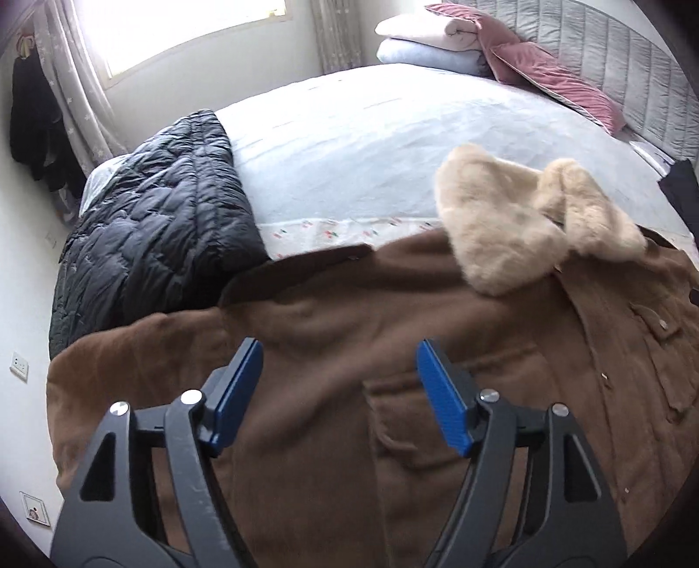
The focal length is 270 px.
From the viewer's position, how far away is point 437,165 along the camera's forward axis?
0.318m

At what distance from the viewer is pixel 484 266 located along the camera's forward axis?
163 millimetres

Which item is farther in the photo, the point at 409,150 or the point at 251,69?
the point at 251,69

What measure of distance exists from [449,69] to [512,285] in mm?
1276

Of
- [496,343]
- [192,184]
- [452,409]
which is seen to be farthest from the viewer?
[192,184]

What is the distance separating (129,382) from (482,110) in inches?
27.82

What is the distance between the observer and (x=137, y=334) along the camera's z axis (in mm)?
151

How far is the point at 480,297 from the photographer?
6.65 inches

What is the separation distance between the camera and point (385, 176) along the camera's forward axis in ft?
1.032

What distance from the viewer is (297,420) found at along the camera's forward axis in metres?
0.130

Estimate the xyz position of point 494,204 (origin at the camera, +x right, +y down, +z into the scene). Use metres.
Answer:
(0.122, -0.058, 0.181)

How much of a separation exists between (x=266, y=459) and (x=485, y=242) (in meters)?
0.196

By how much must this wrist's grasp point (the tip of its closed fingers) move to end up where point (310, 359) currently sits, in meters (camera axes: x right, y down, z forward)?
(-0.017, 0.015, 0.027)

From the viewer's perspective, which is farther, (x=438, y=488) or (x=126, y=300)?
(x=126, y=300)

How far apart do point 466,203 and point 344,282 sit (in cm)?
11.7

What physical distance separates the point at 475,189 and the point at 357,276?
12.5cm

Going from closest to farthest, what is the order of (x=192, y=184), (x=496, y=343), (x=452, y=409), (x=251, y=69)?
(x=452, y=409) → (x=496, y=343) → (x=192, y=184) → (x=251, y=69)

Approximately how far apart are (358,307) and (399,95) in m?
0.608

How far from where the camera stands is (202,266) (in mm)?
197

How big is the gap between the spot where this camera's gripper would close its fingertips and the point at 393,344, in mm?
43

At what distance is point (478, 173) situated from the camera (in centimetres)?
20.2

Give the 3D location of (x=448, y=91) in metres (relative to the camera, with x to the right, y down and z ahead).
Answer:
(0.296, -0.503, 0.554)

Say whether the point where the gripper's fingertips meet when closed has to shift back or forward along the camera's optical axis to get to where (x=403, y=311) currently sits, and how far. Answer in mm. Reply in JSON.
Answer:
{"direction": "forward", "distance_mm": 44}

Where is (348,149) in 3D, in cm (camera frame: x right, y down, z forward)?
(1.4, -19.3, 37.0)

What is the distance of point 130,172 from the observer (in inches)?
13.75

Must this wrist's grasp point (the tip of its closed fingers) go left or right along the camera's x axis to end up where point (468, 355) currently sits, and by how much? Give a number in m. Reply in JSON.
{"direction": "right", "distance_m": 0.078}

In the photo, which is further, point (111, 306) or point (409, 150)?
point (409, 150)
